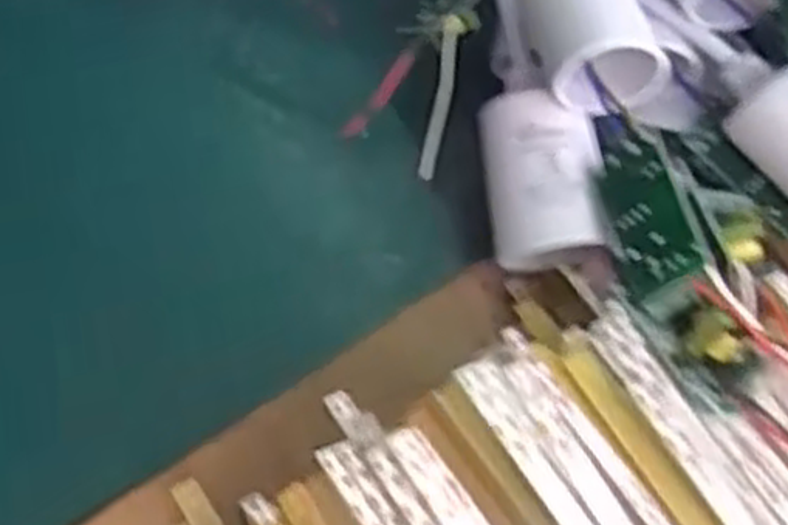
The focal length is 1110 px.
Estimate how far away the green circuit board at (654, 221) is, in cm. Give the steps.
Edge pixels: (626, 132), (687, 299)
Real span: about 4.2 cm
Span in the image = sqrt((687 - 626)^2 + (299 - 132)^2) = 178 px
Depth = focal length * real span / span in the image = 1110 * 4.2 / 178 = 26.2 cm
